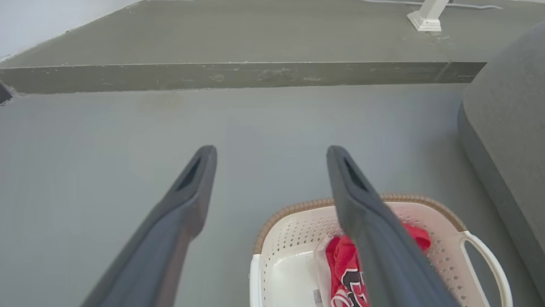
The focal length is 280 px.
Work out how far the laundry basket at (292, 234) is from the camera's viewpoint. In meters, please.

0.44 m

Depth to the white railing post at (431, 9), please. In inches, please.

27 in

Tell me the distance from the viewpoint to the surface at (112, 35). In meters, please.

0.60 m

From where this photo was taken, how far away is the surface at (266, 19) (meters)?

0.69 m

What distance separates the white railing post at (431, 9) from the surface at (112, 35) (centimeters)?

78 cm

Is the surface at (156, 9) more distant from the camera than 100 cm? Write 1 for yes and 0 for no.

0

